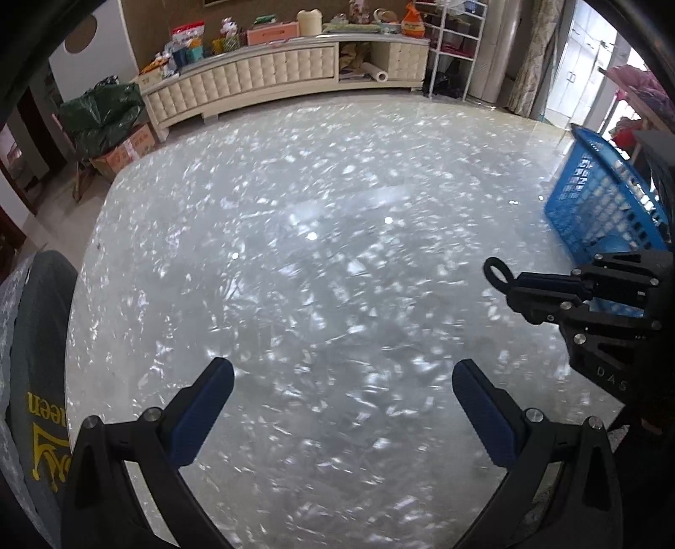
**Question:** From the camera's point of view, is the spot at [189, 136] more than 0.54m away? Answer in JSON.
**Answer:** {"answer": true}

